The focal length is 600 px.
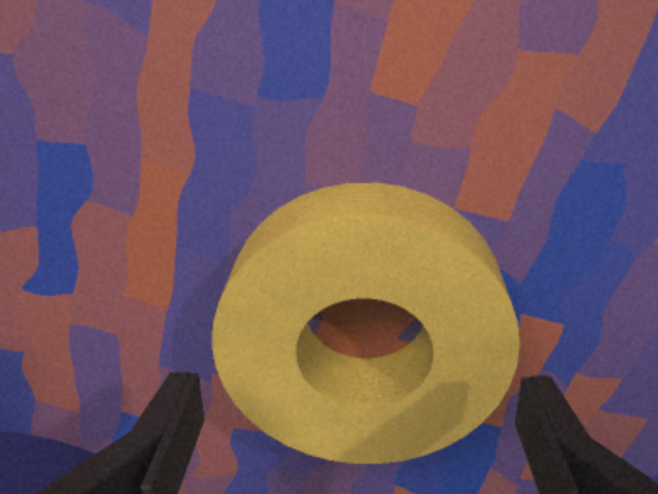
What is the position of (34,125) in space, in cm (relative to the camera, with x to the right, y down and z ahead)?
(-6.6, -2.7, 13.9)

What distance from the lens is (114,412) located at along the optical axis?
17.9cm

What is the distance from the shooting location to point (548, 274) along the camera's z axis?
0.486 feet

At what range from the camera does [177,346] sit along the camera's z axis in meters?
0.166

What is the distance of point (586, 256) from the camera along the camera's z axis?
145 mm

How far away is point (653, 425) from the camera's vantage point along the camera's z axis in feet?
0.555

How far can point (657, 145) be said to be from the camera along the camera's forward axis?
13.1 centimetres

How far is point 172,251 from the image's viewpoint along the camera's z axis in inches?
5.98

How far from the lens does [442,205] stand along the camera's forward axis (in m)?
0.139

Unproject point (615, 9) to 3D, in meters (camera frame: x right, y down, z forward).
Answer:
(0.057, -0.047, 0.119)

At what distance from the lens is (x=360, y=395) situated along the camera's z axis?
0.151 m
